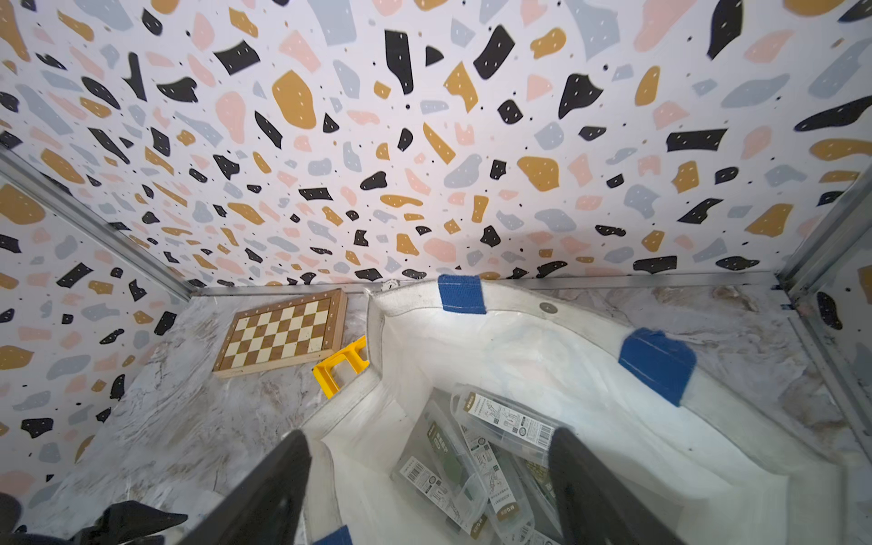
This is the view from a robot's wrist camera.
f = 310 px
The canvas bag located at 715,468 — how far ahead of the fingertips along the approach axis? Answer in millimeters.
~55 mm.
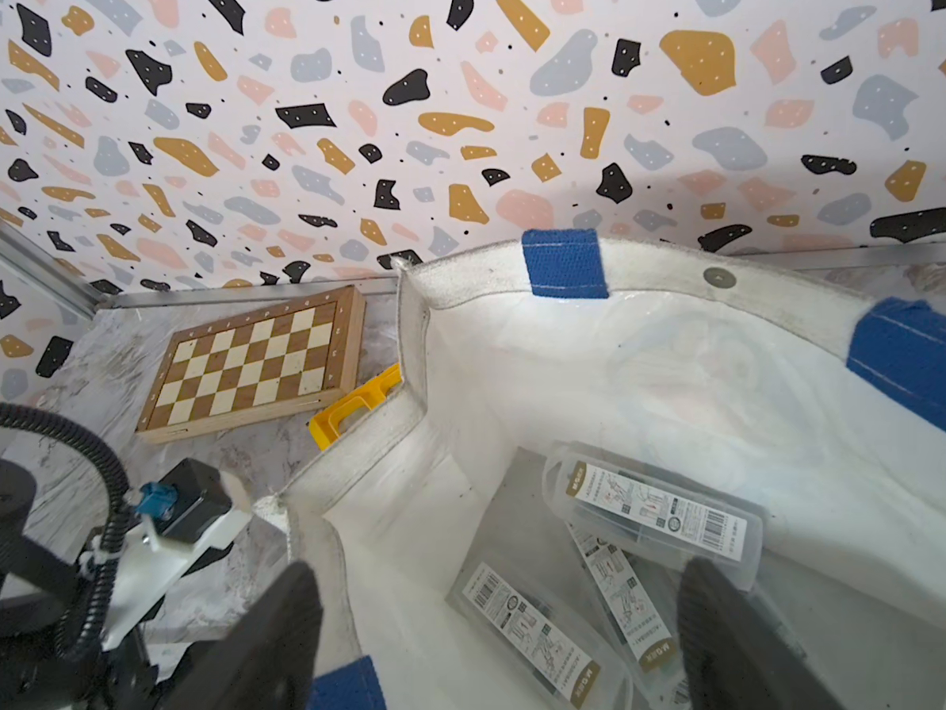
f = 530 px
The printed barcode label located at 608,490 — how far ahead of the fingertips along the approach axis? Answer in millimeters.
~196 mm.
